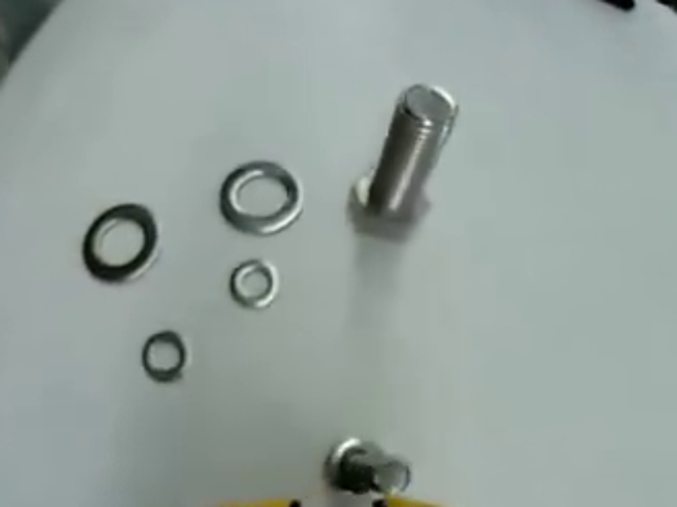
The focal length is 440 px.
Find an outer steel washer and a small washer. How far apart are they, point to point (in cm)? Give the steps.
Outer steel washer: at (244, 219), depth ≈ 17.3 cm
Small washer: at (124, 213), depth ≈ 17.1 cm
Gap in the image plane ≈ 5.3 cm
Depth gap = 17.3 - 17.1 = 0.2 cm
Total distance = sqrt(gap in the image plane^2 + depth gap^2) = sqrt(5.3^2 + 0.2^2) = 5.3 cm
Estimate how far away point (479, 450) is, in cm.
15.2
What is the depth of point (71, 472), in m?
0.137
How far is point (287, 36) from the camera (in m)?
0.214
